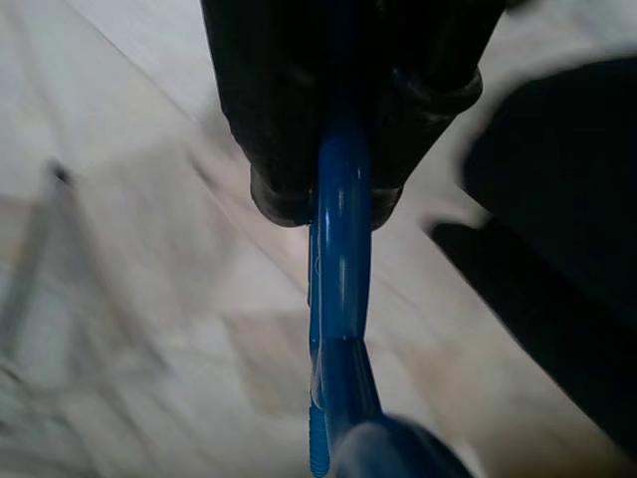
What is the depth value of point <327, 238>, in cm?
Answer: 6.5 cm.
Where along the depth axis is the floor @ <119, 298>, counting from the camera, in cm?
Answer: 78.3 cm.
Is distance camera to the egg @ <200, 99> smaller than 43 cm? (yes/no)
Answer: There isn't an egg in this view.
